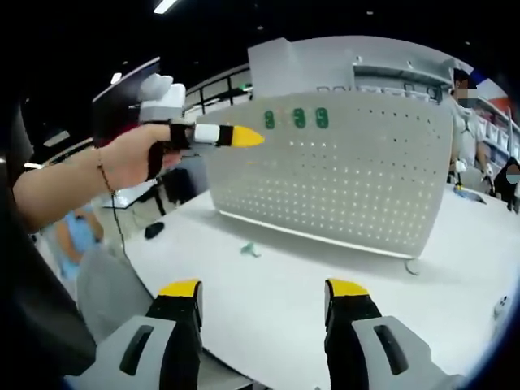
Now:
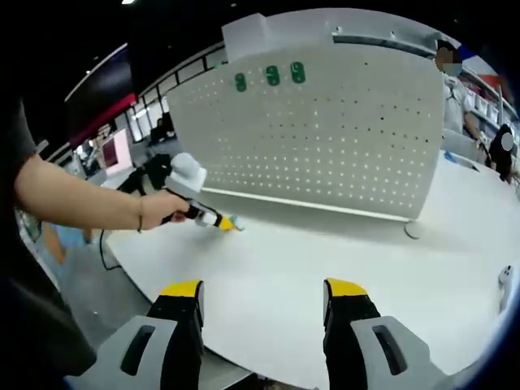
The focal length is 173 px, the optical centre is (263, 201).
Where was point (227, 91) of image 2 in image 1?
[256, 126]
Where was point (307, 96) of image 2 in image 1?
[329, 140]
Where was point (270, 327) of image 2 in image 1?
[275, 343]
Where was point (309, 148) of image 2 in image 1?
[326, 188]
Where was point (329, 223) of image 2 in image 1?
[337, 257]
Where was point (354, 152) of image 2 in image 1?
[366, 195]
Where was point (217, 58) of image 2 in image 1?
[241, 79]
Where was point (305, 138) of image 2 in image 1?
[323, 178]
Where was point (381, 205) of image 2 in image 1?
[386, 242]
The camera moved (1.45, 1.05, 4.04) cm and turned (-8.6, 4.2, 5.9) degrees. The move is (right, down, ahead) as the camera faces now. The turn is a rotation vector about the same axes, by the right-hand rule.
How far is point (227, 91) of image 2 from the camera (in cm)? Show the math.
Same point in image 1: (256, 126)
Lens distortion: too large to triangulate
Depth by eye ≈ 33.6 cm
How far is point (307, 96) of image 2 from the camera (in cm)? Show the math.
Same point in image 1: (329, 140)
Lens distortion: too large to triangulate
Depth by eye ≈ 27.6 cm
